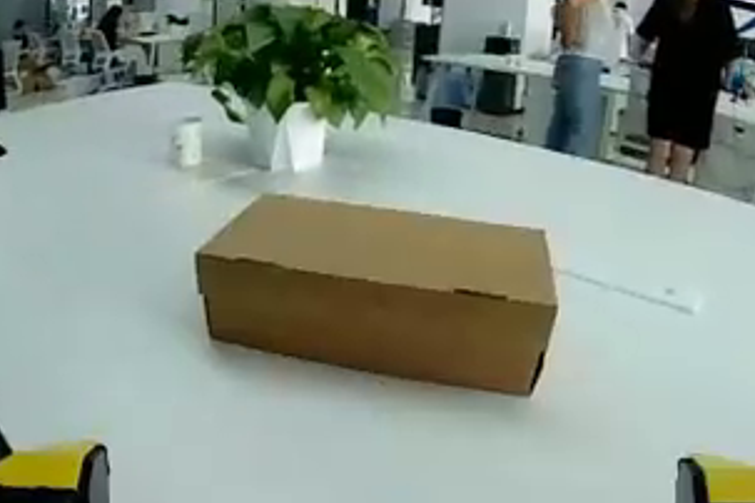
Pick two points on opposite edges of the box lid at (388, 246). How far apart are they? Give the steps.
Physical span ~ 29.2 cm
Endpoints: (232, 224), (550, 269)
Apparent span = sqrt((550 - 232)**2 + (269 - 224)**2) = 321 px
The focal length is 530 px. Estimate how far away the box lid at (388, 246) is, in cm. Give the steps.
Depth = focal length * physical span / apparent span = 530 * 29.2 / 321 = 48.2 cm
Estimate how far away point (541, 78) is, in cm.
336.2
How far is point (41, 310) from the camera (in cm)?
46.3
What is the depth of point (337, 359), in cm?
43.9
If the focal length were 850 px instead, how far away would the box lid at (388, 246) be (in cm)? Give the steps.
Depth = focal length * physical span / apparent span = 850 * 29.2 / 321 = 77.3 cm
